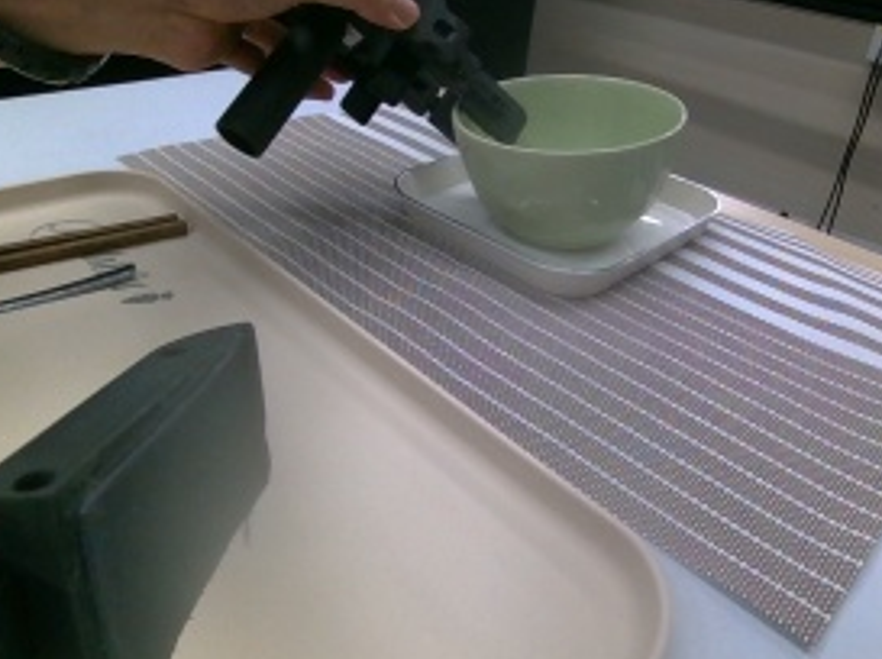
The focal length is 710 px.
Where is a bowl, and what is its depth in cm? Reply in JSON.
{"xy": [570, 182], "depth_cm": 32.9}
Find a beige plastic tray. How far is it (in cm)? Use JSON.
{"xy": [424, 570], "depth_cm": 20.1}
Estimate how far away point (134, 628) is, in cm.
6.0
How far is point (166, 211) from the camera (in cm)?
36.9
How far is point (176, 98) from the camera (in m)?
0.54
